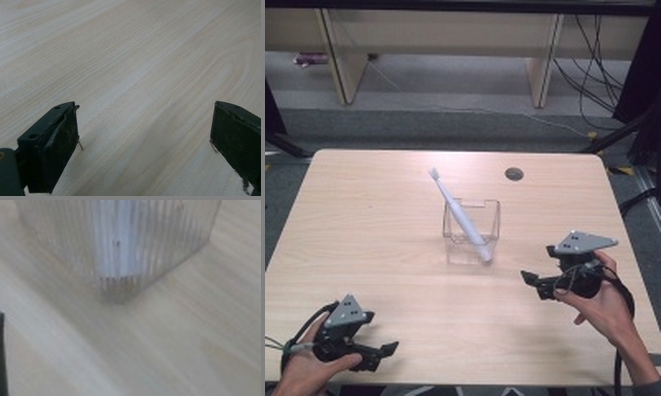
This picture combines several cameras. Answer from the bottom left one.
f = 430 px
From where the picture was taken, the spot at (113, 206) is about 17.6 cm away.
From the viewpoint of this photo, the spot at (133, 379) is 21.2 cm away.
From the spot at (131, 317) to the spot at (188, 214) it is 6.2 cm.
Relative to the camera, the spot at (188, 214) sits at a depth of 22.2 cm.
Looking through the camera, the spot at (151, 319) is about 23.4 cm away.
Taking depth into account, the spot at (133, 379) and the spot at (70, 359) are 3.4 cm apart.
